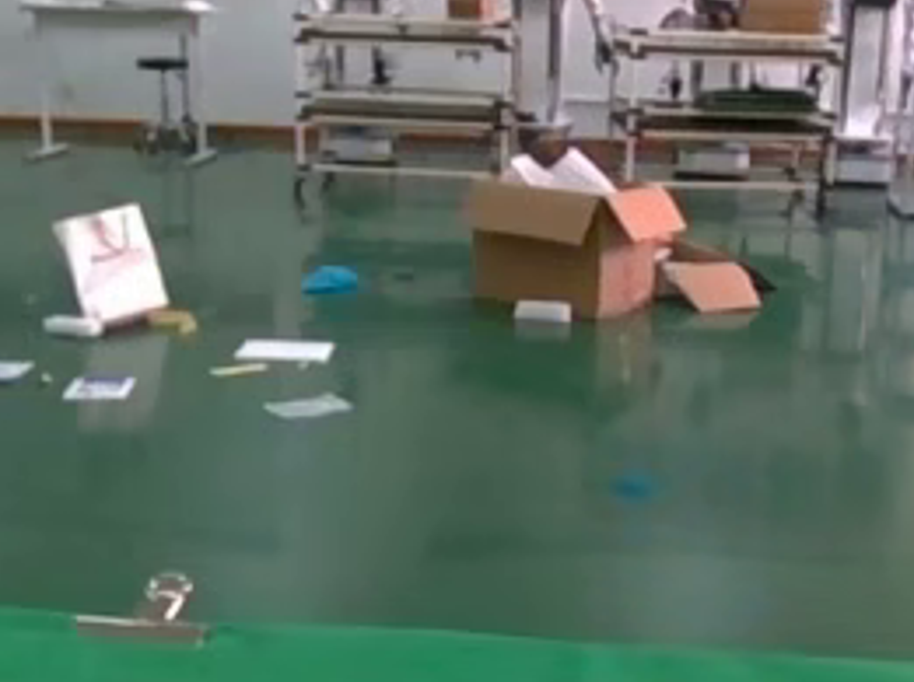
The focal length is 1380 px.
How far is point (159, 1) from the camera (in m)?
6.829
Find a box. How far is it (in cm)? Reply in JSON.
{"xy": [548, 246], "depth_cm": 427.9}
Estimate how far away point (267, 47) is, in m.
6.940
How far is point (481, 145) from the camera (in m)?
6.895
